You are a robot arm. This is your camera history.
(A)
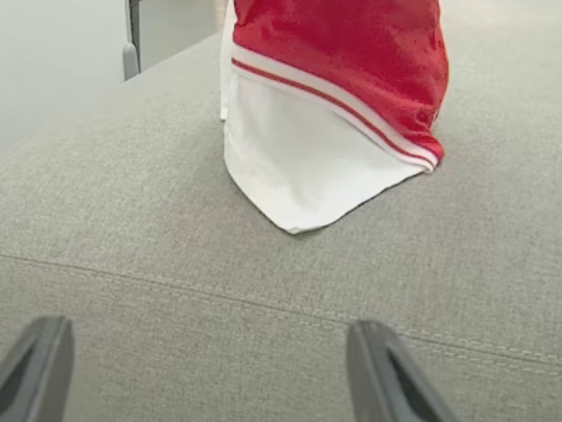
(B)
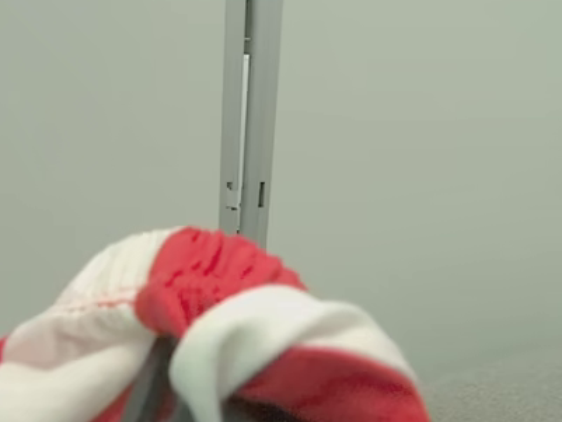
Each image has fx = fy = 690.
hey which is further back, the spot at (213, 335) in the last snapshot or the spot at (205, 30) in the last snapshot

spot at (205, 30) in the last snapshot

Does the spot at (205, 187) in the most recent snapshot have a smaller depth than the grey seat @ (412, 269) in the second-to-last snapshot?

No.

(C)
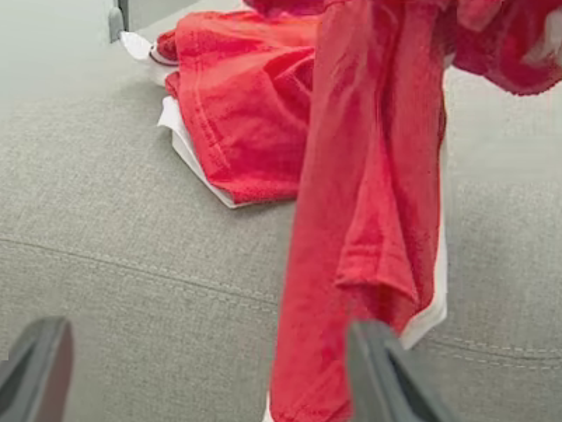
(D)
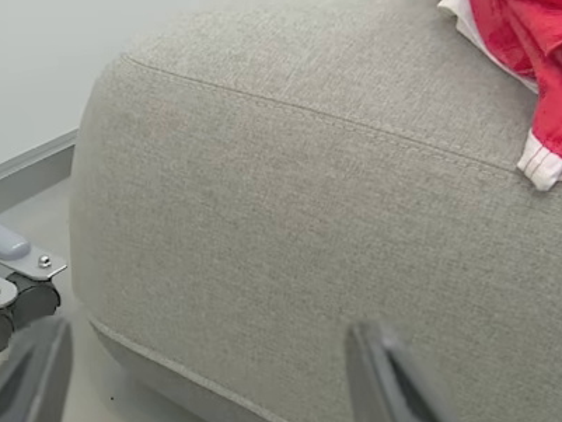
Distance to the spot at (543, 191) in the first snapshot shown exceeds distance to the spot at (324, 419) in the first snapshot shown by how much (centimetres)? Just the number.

9.8

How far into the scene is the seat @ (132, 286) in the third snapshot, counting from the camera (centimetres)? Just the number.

39.8

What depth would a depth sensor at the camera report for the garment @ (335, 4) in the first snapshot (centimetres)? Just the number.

43.9

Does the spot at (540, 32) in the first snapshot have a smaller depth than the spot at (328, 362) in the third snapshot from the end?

No.

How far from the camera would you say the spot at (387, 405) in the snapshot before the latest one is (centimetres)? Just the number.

9.4

